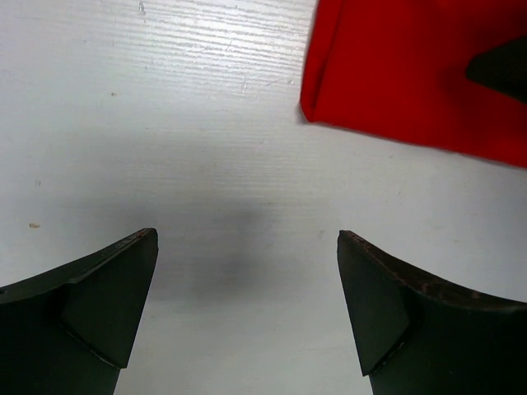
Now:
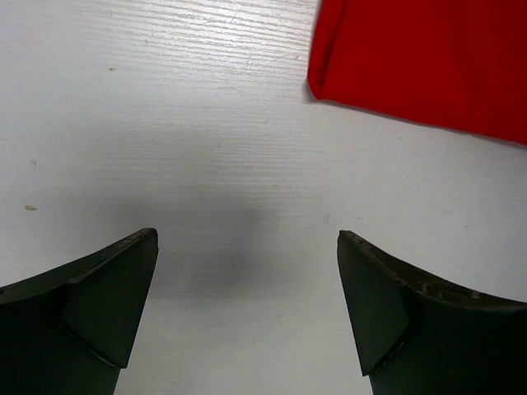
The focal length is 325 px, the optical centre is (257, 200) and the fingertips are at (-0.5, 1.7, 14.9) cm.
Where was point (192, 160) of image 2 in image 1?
[190, 179]
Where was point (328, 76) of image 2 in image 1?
[320, 100]
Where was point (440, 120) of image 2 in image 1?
[429, 141]
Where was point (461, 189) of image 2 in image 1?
[451, 206]
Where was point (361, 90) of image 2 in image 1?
[351, 112]
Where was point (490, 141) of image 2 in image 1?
[478, 160]
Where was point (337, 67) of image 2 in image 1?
[328, 91]
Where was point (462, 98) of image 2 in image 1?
[449, 120]
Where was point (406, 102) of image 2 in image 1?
[395, 123]
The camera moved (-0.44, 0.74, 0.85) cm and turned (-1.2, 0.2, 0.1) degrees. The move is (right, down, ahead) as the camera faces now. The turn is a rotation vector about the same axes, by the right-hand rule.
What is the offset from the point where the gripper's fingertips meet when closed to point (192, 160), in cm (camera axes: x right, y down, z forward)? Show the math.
Match in image 1: (190, 179)
Lens distortion: small
Without the rotation = (190, 179) rotated by (1.2, -0.2, -0.1) degrees = (189, 172)
Parallax in y = 172 - 160 = 12 px
Pixels from centre = 172 - 200 = -28 px
Depth = (focal length · move down - pixels from centre · move ahead) / parallax = (325 · 0.74 - (-28) · 0.85) / 12 = (240.5 - (-23.8)) / 12 = 264.3 / 12 = 22.0 cm
Right of the camera = (x - centre x) · depth / focal length = (192 - 257) · 22.0 / 325 = -4.4 cm
Down from the camera = (y - centre y) · depth / focal length = (160 - 200) · 22.0 / 325 = -2.7 cm
From the fingertips = (right, down, depth) - fingertips = (-4.4, -2.7, 22.0) - (-0.5, 1.7, 14.9) = (-3.9, -4.4, 7.1) cm
Between the fingers? no
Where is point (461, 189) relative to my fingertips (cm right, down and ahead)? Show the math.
Match in image 1: (451, 206)
Lens distortion: small
Without the rotation = (451, 206) rotated by (1.2, -0.2, -0.1) degrees = (449, 199)
Parallax in x = 449 - 461 = -12 px
Pixels from centre = 449 - 257 = 192 px
Depth = (focal length · move right - pixels from centre · move ahead) / parallax = (325 · (-0.44) - 192 · 0.85) / (-12) = (-143 - 163.2) / (-12) = -306.2 / (-12) = 25.5 cm
Right of the camera ≈ 16.3 cm
Down from the camera ≈ -0.9 cm
From the fingertips = (right, down, depth) - fingertips = (16.3, -0.9, 25.5) - (-0.5, 1.7, 14.9) = (16.8, -2.6, 10.6) cm
Between the fingers? no
